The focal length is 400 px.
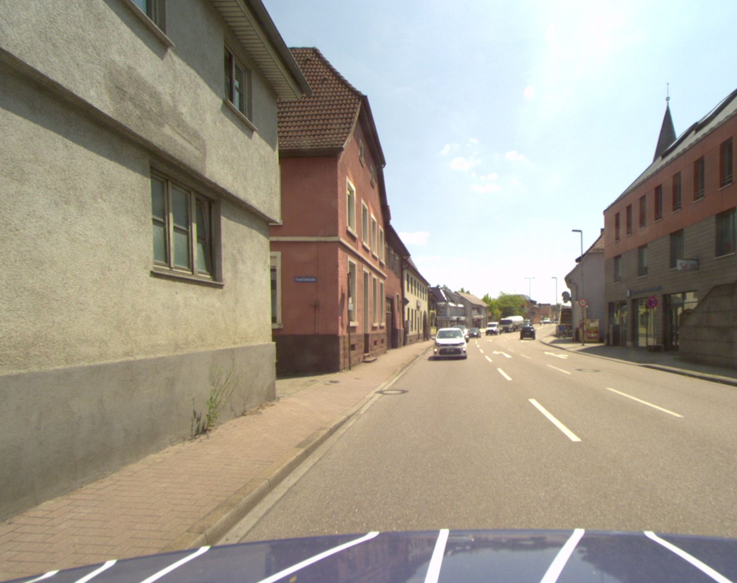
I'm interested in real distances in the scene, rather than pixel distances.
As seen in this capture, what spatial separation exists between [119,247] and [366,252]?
12.4 metres

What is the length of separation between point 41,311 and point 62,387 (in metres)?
0.64

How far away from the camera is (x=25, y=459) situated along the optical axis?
3447 mm

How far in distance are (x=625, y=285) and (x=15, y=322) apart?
87.7 feet

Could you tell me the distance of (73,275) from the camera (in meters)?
4.07

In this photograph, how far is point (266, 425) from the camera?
6557 millimetres

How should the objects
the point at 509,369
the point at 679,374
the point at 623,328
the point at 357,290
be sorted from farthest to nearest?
the point at 623,328 → the point at 357,290 → the point at 509,369 → the point at 679,374

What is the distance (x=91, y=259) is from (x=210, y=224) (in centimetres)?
220

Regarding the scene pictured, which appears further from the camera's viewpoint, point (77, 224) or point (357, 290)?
point (357, 290)

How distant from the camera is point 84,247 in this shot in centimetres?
421

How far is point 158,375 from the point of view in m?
4.89

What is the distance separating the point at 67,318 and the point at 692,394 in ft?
35.5

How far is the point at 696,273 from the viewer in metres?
15.5

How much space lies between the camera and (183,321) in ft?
17.8

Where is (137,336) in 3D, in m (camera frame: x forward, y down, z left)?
(4.68, 0.51, 2.32)

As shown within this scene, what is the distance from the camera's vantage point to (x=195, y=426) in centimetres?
547

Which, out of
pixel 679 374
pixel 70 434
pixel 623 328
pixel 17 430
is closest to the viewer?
pixel 17 430

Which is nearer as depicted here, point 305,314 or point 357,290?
point 305,314

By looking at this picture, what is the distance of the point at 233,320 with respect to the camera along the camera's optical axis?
21.8ft

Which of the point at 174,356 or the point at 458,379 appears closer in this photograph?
the point at 174,356

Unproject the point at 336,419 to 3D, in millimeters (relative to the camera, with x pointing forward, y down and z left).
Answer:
(7224, 2302, 505)

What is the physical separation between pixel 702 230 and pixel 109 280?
20.3 m

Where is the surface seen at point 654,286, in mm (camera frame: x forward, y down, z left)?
(18948, -341, -15375)
